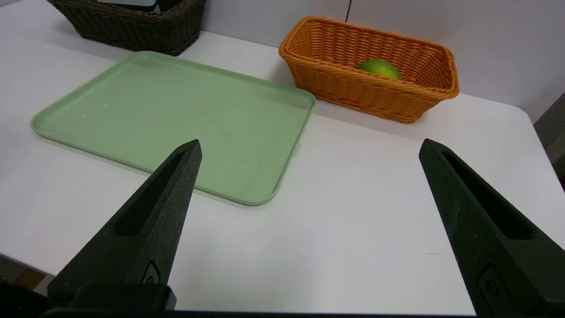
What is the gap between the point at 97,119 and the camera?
0.443 m

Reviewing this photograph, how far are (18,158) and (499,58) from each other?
80.3 centimetres

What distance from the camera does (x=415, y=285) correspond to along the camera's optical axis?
31.1 cm

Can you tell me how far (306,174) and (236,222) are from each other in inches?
4.78

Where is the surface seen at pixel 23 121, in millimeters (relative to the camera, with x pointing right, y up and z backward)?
(-394, 59, -429)

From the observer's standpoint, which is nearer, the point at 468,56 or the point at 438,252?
the point at 438,252

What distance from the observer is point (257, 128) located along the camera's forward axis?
0.462 metres

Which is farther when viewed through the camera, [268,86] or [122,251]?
[268,86]

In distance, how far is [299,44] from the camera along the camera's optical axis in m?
0.552

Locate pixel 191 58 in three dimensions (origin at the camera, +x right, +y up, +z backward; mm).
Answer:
(-196, 216, -599)

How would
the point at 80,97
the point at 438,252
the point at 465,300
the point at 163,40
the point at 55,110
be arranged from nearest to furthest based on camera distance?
the point at 465,300, the point at 438,252, the point at 55,110, the point at 80,97, the point at 163,40

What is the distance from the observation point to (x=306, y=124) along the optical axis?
47.4 cm

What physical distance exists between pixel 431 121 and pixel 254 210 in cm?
37.5

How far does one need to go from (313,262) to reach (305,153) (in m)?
0.170

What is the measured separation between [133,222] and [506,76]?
0.696m

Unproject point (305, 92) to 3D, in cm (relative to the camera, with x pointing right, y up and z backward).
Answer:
(3.8, 12.6, -52.5)

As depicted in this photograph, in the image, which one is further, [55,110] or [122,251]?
[55,110]

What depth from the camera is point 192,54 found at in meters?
0.608

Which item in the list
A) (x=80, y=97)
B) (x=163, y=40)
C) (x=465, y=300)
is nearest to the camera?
(x=465, y=300)

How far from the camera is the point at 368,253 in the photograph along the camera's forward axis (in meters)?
0.333

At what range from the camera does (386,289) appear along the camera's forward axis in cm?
30.5

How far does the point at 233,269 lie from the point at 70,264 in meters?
0.261

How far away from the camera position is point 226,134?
44.6 cm
